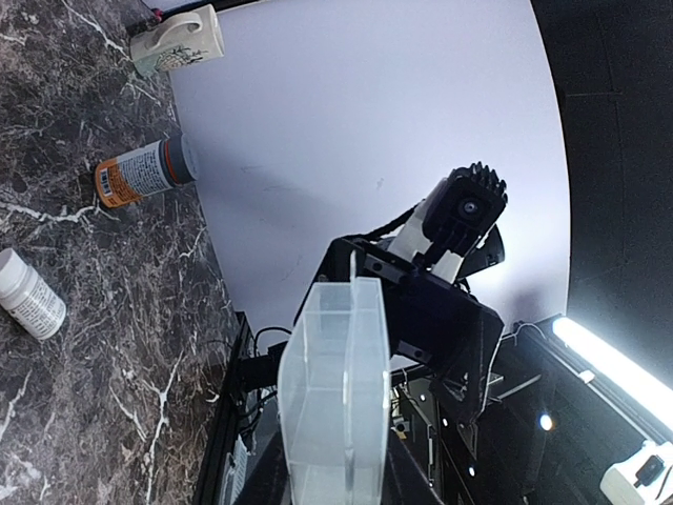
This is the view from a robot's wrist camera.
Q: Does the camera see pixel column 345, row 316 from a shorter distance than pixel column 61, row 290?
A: yes
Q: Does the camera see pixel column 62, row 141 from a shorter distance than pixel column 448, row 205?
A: no
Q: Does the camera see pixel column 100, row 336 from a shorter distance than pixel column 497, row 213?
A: no
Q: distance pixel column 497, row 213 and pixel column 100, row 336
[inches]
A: 13.0 inches
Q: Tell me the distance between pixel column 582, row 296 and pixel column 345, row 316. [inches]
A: 128.4 inches
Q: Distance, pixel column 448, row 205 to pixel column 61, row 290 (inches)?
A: 11.5 inches
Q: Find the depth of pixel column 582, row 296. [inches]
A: 99.3 inches
